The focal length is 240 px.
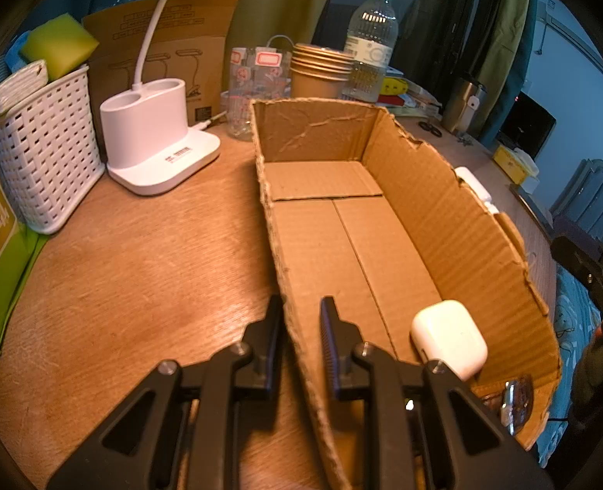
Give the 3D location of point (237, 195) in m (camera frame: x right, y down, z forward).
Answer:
(-0.050, -0.039, 0.181)

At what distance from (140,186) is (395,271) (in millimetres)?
206

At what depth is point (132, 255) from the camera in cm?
13.0

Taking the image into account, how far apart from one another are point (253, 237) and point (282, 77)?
16.9cm

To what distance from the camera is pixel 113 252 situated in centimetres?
12.7

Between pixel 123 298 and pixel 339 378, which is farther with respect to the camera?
pixel 123 298

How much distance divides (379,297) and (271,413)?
3.71 inches

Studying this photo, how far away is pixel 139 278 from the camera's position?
122 mm

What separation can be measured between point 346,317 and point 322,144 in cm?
16.0

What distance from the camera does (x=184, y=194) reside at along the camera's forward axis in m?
0.17

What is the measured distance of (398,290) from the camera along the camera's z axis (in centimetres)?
15.0

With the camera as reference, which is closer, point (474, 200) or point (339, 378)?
point (339, 378)

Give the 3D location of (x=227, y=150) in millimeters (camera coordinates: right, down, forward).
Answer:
(-76, -97, 222)

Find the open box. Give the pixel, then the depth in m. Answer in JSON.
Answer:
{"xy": [448, 227], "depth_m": 0.144}

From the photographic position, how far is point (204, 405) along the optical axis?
0.166 ft

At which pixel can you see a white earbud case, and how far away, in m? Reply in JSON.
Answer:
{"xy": [450, 338], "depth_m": 0.106}

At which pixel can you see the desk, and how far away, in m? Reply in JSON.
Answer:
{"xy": [145, 266], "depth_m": 0.127}

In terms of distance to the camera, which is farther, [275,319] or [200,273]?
[200,273]

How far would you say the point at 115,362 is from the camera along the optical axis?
3.42 inches

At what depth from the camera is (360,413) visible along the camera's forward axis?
0.10 metres
